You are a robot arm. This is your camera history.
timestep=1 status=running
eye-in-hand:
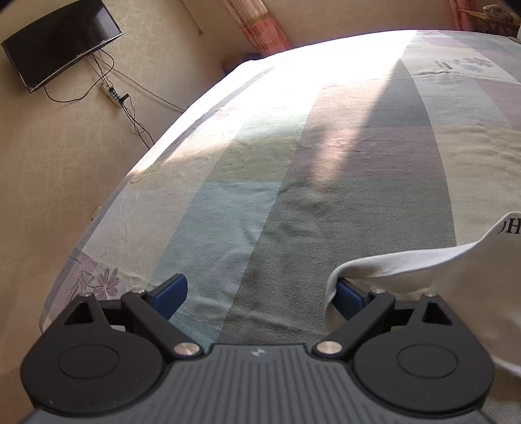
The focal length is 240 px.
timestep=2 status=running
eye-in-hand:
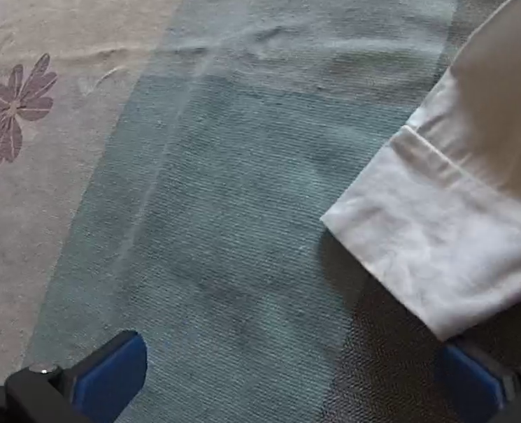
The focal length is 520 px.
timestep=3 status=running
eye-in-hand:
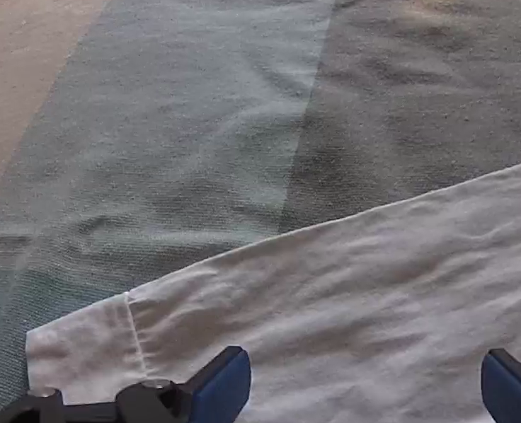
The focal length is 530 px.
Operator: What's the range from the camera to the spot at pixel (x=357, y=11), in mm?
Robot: 306 mm
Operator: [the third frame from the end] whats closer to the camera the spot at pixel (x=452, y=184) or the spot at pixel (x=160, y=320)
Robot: the spot at pixel (x=160, y=320)
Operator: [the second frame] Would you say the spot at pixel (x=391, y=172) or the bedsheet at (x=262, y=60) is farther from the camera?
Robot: the bedsheet at (x=262, y=60)
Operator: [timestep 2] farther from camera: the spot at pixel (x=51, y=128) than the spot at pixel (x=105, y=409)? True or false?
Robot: true
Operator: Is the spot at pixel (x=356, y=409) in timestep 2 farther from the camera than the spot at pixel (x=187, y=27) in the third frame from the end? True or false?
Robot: false
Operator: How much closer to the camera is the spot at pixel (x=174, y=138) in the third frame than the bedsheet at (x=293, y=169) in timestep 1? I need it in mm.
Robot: 109 mm
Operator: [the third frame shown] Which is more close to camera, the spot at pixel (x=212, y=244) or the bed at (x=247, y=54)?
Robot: the spot at pixel (x=212, y=244)
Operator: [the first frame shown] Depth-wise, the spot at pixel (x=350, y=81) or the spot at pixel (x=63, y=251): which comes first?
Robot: the spot at pixel (x=350, y=81)
